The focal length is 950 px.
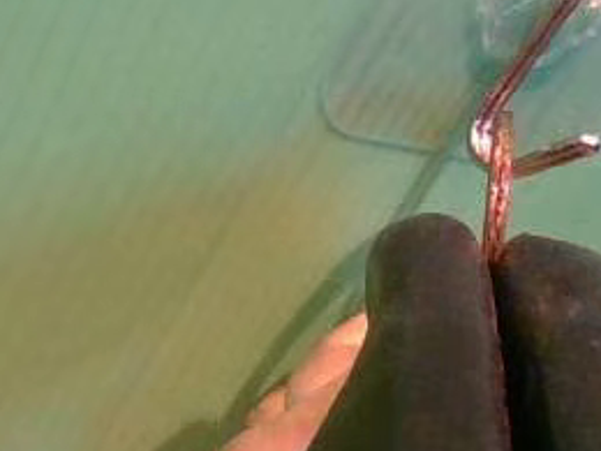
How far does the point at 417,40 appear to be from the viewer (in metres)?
0.11

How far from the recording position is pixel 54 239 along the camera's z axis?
0.341 ft

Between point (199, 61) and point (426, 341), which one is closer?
point (426, 341)

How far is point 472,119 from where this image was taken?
0.409 ft

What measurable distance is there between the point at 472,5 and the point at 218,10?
0.111 feet

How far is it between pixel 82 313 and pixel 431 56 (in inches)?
2.02

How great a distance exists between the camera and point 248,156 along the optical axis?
110 millimetres

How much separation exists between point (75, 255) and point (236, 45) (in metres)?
0.03

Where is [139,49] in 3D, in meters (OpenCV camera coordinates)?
(-0.016, -0.017, 0.095)

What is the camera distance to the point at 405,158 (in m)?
0.12

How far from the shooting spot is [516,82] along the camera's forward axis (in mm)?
122

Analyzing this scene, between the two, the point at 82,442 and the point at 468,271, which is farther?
the point at 82,442

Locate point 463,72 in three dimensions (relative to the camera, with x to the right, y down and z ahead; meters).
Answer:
(0.021, -0.020, 0.119)

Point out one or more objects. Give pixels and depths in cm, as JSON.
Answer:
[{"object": "hook", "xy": [532, 49], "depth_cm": 12.0}]

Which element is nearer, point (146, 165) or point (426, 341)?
point (426, 341)

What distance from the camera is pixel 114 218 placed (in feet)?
0.35

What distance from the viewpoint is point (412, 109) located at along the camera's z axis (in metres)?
0.12
